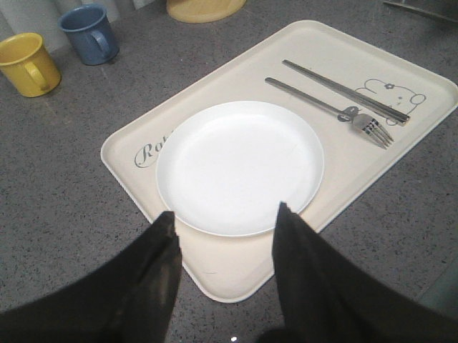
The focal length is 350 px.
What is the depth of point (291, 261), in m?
0.102
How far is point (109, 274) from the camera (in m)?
0.077
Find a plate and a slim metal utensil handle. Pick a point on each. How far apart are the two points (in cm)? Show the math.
Plate: at (242, 157), depth ≈ 40.5 cm
Slim metal utensil handle: at (381, 108), depth ≈ 42.4 cm
Difference across the image ≈ 17.7 cm
Depth difference = 42.4 − 40.5 = 1.9 cm
Distance = √(difference across the image² + depth difference²) = √(17.7² + 1.9²) = 17.8 cm
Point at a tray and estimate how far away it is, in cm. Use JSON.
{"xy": [230, 267], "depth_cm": 33.0}
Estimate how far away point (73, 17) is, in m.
0.553
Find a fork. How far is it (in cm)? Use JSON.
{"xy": [363, 123], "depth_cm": 40.8}
